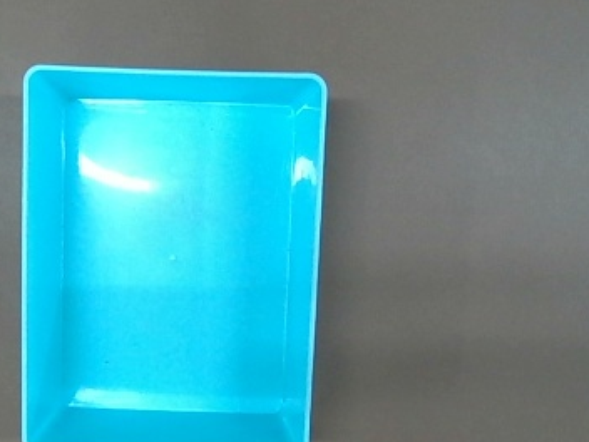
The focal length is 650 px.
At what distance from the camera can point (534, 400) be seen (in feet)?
2.205

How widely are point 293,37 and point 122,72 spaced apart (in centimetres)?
18.4

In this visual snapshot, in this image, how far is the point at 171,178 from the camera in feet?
2.019

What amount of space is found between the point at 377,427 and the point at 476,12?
410 millimetres

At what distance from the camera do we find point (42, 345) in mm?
545

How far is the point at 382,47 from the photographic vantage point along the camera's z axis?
64.1 centimetres

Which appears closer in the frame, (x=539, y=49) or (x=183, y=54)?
(x=183, y=54)

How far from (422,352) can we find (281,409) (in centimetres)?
15.0

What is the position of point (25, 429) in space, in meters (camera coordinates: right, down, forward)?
(-0.222, 0.173, 0.503)

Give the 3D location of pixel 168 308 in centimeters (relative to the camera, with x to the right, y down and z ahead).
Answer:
(-12.3, 8.5, 61.8)

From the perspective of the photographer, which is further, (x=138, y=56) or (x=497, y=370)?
(x=497, y=370)

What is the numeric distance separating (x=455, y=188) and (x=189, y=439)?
0.346 meters

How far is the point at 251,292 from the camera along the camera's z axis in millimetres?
629

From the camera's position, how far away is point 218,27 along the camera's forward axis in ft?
2.028

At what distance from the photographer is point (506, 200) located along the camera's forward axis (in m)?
0.662

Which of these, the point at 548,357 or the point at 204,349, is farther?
the point at 548,357

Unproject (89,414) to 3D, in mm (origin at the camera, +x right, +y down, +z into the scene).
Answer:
(-197, 186, 594)

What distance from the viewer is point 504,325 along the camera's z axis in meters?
0.665

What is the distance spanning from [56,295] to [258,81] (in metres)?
0.269

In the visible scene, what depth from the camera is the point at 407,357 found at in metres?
0.652

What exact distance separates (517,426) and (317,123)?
1.227 ft
